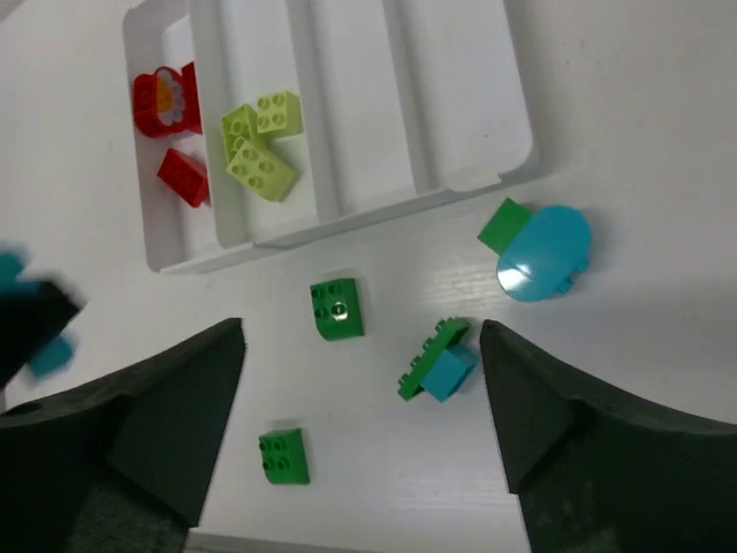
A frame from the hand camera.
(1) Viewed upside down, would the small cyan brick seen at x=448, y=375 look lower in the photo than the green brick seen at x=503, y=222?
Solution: no
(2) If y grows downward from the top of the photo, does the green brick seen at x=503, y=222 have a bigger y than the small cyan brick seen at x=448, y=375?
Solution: no
